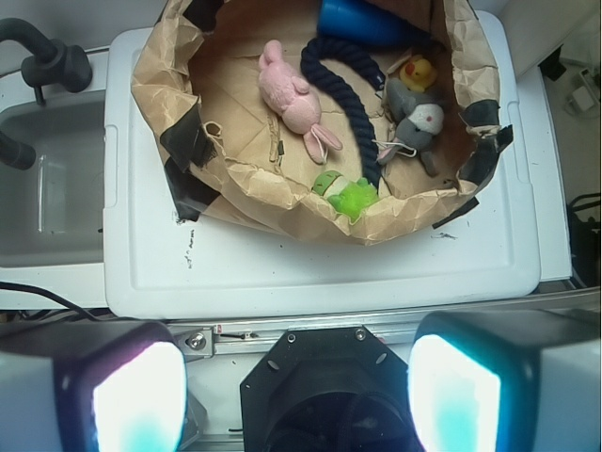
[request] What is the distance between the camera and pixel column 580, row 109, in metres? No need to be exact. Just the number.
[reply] 0.29
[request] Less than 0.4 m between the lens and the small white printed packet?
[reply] not in view
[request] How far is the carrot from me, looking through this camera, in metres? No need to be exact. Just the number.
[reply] can't see any carrot
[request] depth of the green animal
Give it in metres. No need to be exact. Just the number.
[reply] 0.26
